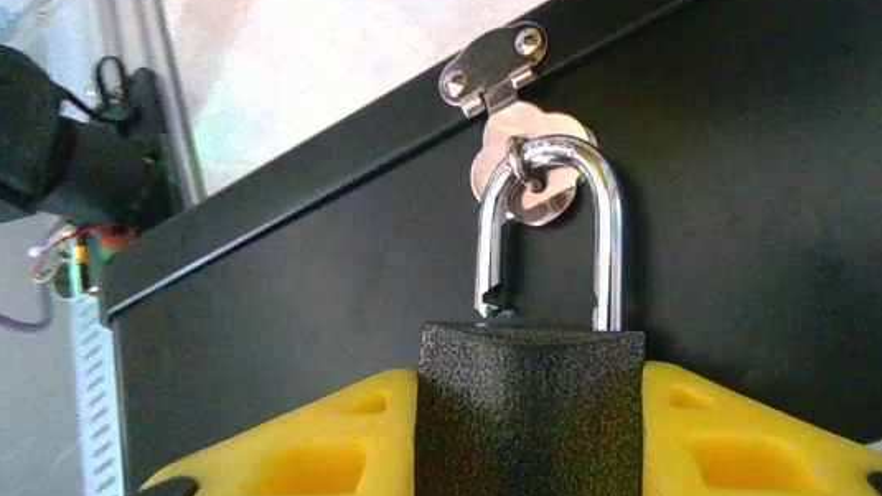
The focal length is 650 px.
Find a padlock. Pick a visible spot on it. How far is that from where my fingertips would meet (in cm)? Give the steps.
Where the fingertips would meet: at (526, 406), depth ≈ 9.3 cm
Padlock: at (530, 414), depth ≈ 8.0 cm
Forward = object depth − fingertip depth = 8.0 − 9.3 = -1.3 cm
Right of the fingertips ≈ 0.0 cm
Down from the fingertips ≈ -0.4 cm
Straight-line distance = √(forward² + right² + down²) = √((-1.3)² + 0.0² + (-0.4)²) = 1.4 cm
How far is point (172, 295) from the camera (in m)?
0.143
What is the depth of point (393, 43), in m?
0.395
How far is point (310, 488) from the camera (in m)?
0.072
